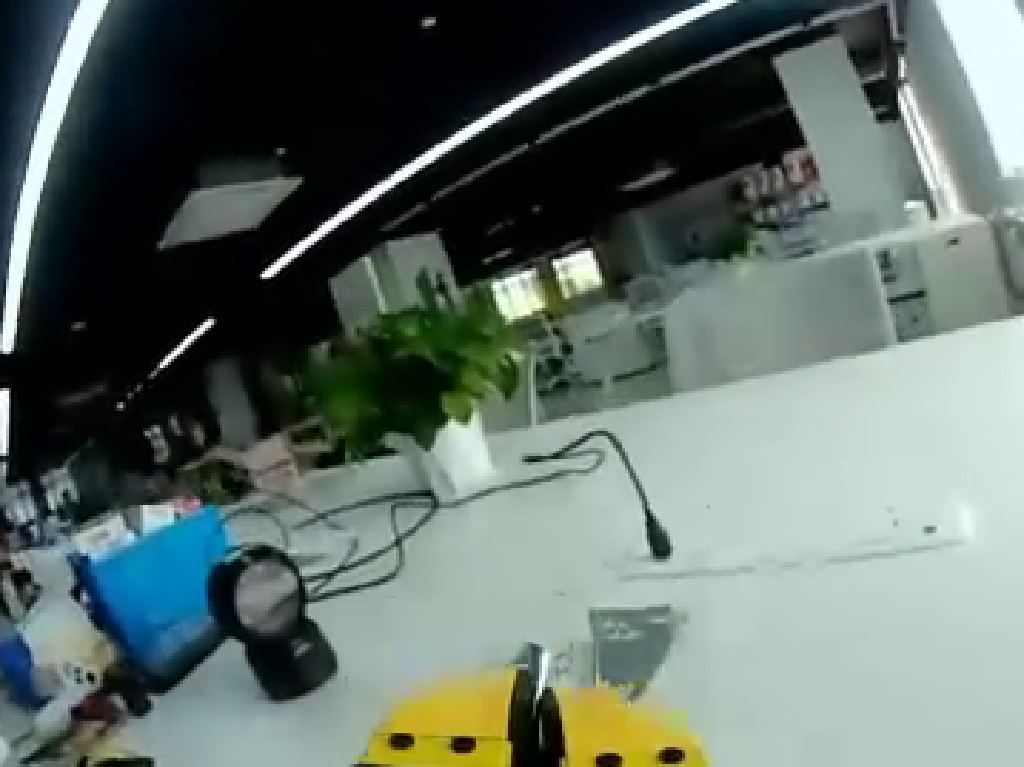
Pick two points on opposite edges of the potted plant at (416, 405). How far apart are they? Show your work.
Real size ≈ 31.9 cm
Edge pixels: (351, 454), (511, 335)
Size in the image = √((511 − 351)² + (454 − 335)²) = 199 px
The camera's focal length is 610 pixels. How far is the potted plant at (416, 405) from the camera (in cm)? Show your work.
Depth = focal length × real size ÷ size in the image = 610 × 31.9 ÷ 199 = 97.8 cm
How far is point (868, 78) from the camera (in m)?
4.72
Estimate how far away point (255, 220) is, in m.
4.18
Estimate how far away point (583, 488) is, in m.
0.77
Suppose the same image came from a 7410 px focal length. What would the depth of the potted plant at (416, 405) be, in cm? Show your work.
Depth = focal length × real size ÷ size in the image = 7410 × 31.9 ÷ 199 = 1187.8 cm
